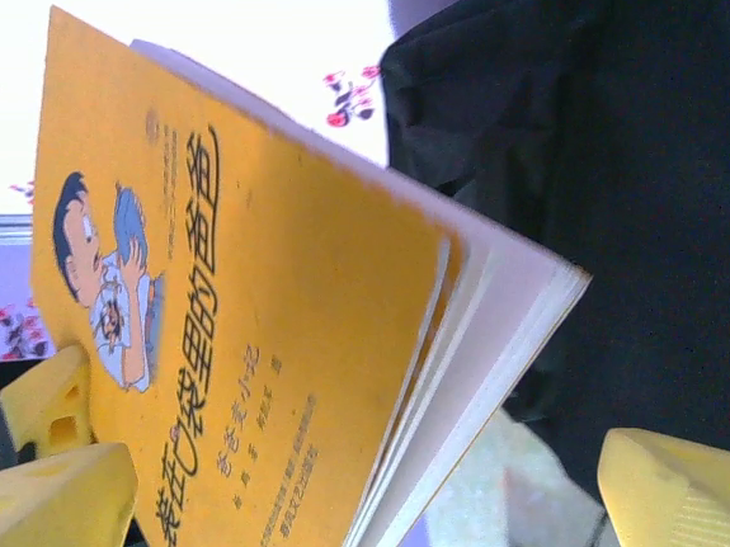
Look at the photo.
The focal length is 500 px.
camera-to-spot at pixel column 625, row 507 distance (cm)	8.7
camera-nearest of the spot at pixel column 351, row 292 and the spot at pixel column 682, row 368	spot at pixel column 351, row 292
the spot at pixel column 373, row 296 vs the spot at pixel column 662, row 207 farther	spot at pixel column 662, row 207
